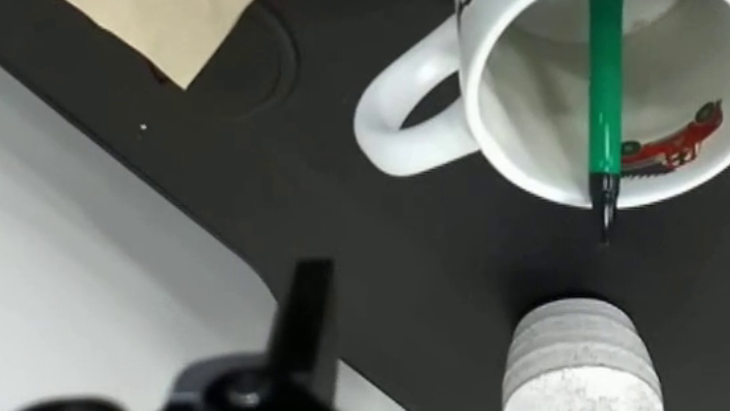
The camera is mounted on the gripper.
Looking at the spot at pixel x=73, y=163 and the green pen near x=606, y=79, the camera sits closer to the green pen near x=606, y=79.
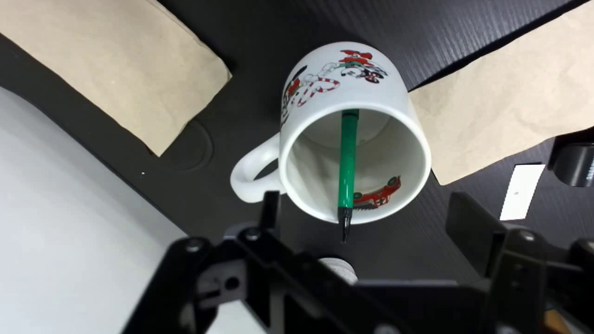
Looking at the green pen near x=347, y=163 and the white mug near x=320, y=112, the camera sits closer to the white mug.
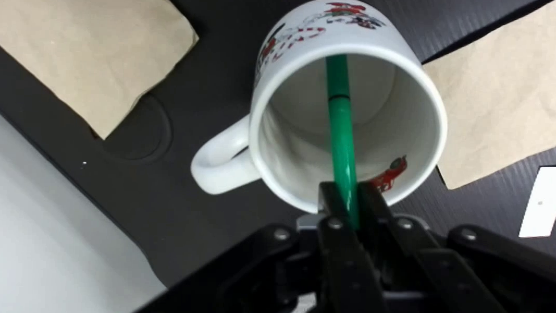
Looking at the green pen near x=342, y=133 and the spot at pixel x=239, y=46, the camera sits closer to the green pen near x=342, y=133.
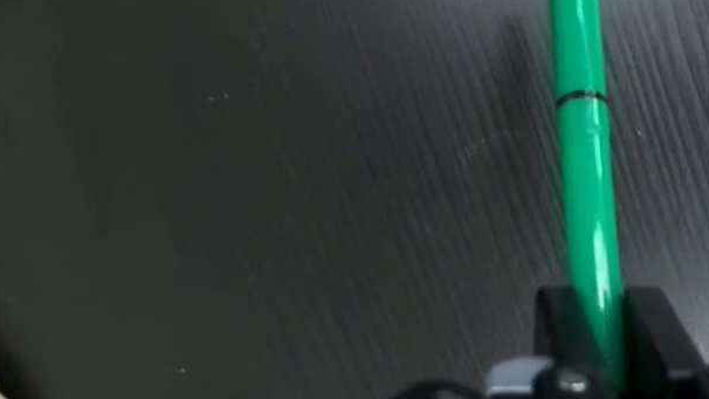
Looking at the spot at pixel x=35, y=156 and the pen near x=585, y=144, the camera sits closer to the pen near x=585, y=144.
